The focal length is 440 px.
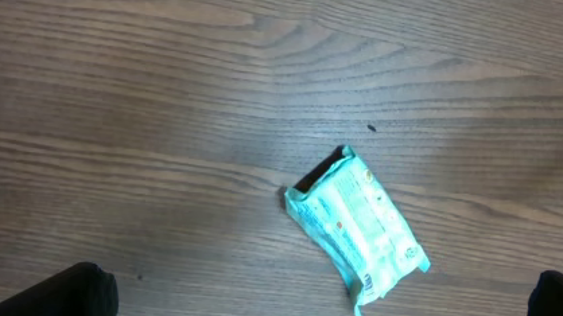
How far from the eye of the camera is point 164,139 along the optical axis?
1.147ft

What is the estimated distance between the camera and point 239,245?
0.359m

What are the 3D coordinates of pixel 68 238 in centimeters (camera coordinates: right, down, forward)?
(-15.9, 6.0, 34.5)

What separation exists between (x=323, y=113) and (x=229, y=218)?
0.114 metres

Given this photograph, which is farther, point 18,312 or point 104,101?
point 104,101

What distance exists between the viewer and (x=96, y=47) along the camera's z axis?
0.342 meters

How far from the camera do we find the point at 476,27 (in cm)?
37.4

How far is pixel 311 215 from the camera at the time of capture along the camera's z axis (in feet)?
1.092

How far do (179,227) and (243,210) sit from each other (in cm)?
5.0

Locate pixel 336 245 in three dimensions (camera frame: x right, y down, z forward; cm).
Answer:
(4.3, 6.7, 33.9)

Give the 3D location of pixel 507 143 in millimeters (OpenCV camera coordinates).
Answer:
(206, -13, 381)

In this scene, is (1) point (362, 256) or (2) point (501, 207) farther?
(2) point (501, 207)

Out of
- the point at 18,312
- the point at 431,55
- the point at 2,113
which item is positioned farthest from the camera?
the point at 431,55

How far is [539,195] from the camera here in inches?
15.23

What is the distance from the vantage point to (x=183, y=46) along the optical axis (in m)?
0.348

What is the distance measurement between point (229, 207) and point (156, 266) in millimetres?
71

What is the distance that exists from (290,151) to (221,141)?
2.19 inches

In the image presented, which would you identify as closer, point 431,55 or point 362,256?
point 362,256

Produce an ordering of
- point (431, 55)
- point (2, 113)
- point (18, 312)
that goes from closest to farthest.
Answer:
point (18, 312)
point (2, 113)
point (431, 55)

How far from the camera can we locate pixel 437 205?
14.80 inches

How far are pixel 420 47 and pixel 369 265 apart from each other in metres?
0.190

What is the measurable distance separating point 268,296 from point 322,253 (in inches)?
2.18

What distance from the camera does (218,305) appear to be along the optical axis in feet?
1.179
